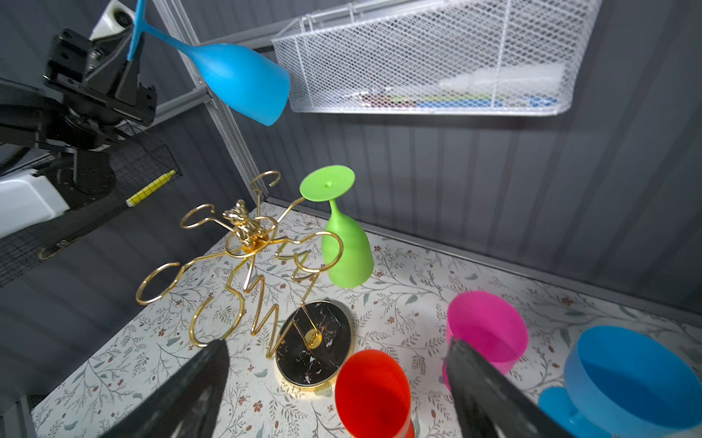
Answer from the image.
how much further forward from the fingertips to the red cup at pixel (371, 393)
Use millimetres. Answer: 133 millimetres.
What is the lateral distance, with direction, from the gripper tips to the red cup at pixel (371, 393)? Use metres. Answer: Right: 0.048 metres.
